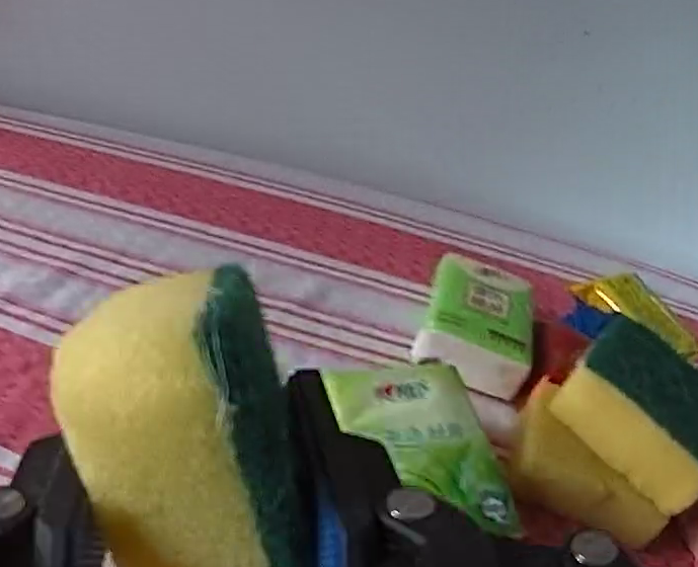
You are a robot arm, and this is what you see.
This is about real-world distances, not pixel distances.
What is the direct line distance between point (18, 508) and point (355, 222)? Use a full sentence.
In the real scene, point (18, 508) and point (355, 222) are separated by 33 cm, point to point.

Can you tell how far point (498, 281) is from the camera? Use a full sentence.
From where the picture was taken, point (498, 281) is about 32 cm away.

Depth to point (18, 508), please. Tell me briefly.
The distance from the camera to point (18, 508) is 7 cm.

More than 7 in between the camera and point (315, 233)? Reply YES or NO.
YES.

